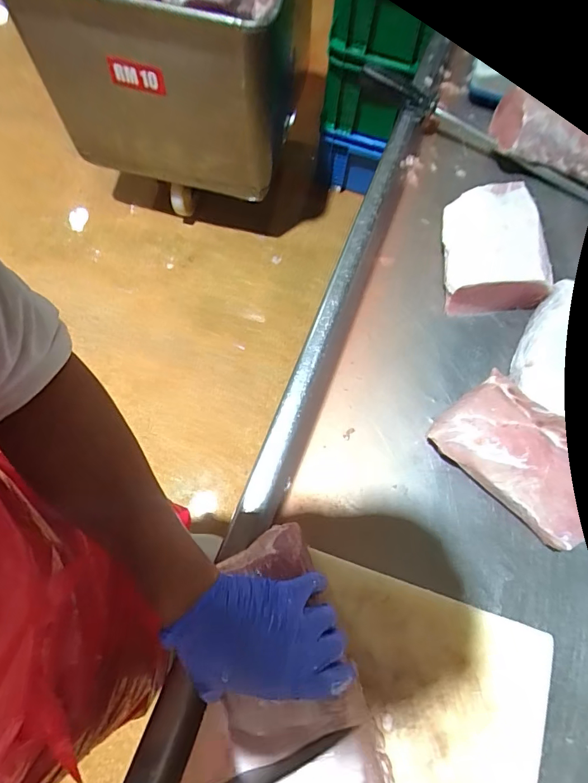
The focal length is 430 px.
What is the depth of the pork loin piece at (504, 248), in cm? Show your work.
Endpoints: (495, 183), (495, 312)
Actual size ≈ 17.0 cm
Size in the image = 312 - 183 = 129 px
Distance = focal length × actual size / size in the image = 430 × 17.0 / 129 = 56.7 cm
